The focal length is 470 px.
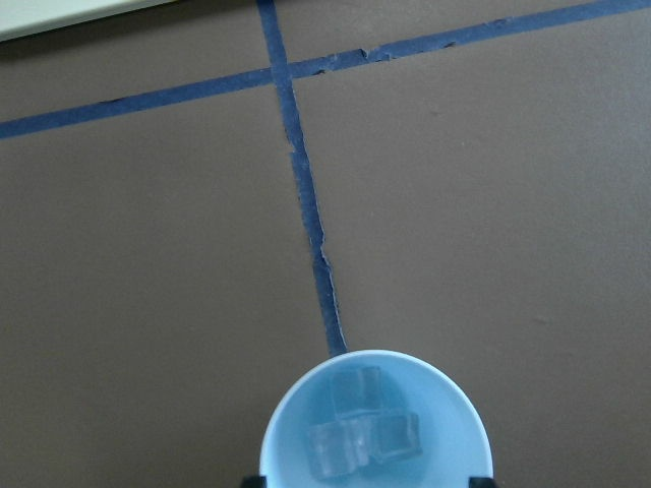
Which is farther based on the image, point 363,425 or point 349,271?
point 349,271

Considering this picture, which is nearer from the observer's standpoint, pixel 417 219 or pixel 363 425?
pixel 363 425

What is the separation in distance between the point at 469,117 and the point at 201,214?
0.512ft

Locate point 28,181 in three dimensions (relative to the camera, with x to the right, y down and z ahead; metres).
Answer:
(-0.164, -0.034, 0.258)

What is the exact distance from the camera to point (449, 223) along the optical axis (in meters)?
0.252

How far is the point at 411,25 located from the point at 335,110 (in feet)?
0.220

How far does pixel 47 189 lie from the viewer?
257 millimetres

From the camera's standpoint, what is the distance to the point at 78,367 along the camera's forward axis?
243 millimetres

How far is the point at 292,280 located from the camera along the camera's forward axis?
24.8 cm

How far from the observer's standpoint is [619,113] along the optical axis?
0.259 m

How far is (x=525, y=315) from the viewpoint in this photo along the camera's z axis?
0.801 feet

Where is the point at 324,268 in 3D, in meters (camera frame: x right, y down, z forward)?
(-0.001, 0.014, 0.249)

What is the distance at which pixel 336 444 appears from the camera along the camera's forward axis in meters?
0.222

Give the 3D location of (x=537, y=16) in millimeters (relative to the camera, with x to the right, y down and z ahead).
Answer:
(121, -129, 269)

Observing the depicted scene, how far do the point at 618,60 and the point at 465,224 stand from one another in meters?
0.130

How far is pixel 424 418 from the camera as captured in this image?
0.714 feet

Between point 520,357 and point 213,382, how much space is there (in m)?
0.158

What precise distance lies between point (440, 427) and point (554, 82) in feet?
0.641

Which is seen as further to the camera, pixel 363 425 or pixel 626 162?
pixel 626 162

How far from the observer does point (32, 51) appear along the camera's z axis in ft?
0.882

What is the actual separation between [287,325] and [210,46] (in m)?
0.164
